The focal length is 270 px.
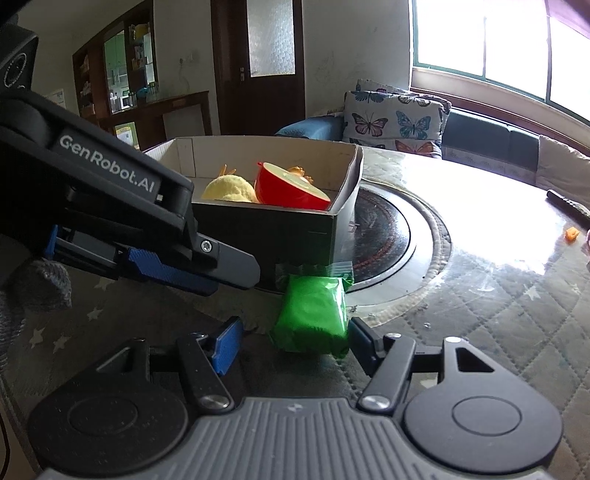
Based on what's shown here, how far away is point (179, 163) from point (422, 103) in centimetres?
146.7

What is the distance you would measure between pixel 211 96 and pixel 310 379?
2634 millimetres

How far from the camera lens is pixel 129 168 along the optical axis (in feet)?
0.227

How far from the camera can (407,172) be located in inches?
16.73

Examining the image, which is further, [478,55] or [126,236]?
[478,55]

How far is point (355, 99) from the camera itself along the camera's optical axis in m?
1.437

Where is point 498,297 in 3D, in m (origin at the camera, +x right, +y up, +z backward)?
(0.180, -0.036, -0.190)

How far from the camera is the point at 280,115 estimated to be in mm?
2134

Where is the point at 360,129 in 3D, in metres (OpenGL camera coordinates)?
(0.391, 0.749, -1.466)

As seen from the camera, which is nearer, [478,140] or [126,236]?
[126,236]

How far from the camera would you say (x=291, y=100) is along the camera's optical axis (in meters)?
2.030

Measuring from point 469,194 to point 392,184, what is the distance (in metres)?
0.132

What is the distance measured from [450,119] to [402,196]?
1.549 metres

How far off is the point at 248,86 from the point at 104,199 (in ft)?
8.535

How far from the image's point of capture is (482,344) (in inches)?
6.15

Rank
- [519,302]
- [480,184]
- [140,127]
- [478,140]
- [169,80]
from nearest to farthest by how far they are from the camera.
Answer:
1. [519,302]
2. [480,184]
3. [478,140]
4. [169,80]
5. [140,127]

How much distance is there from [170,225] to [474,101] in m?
2.306

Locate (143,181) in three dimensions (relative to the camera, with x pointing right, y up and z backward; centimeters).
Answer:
(-4.7, 2.3, -7.3)

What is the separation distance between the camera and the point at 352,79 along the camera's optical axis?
5.350ft

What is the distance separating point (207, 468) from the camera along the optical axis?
0.117 ft

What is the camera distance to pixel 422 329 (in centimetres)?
17.5

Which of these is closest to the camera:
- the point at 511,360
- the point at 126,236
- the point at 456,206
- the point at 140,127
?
the point at 126,236

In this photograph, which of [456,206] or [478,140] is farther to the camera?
[478,140]
